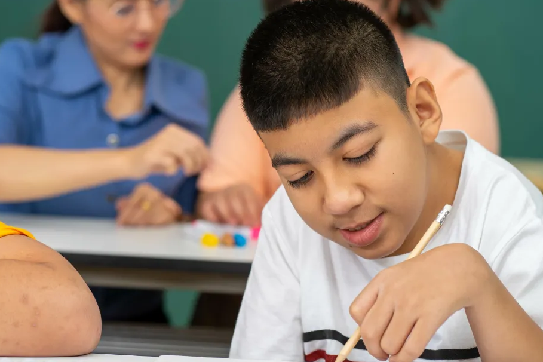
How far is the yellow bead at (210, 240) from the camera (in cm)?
167.7
